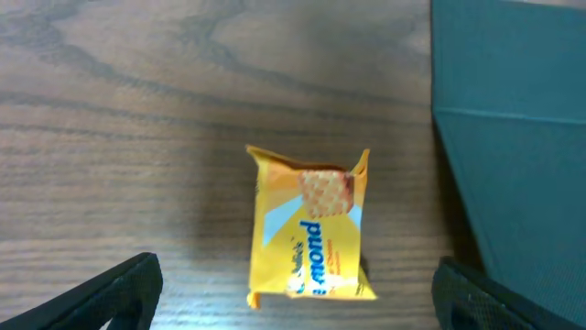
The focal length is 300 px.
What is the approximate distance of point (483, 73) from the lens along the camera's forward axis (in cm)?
18.0

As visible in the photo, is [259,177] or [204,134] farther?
[204,134]

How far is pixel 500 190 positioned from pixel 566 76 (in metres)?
0.103

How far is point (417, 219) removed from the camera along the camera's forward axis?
163 mm

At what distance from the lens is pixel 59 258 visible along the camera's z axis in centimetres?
14.4

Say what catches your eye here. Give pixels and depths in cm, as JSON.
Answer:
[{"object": "container", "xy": [513, 184], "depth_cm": 15.0}]

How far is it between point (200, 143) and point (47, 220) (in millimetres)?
83

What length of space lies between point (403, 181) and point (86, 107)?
17.5cm

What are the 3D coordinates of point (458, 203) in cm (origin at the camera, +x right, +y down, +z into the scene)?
(9.2, 2.2, 16.7)

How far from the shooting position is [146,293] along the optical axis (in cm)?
8.8

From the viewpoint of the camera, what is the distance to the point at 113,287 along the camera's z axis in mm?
73

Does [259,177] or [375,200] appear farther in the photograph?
[375,200]

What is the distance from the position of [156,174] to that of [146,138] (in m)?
0.020

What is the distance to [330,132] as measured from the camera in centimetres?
16.6

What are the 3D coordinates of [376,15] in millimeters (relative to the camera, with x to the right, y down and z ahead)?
(49, -91, 180)

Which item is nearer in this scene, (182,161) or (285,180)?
(285,180)

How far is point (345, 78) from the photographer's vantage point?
172mm

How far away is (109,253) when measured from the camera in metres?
0.146
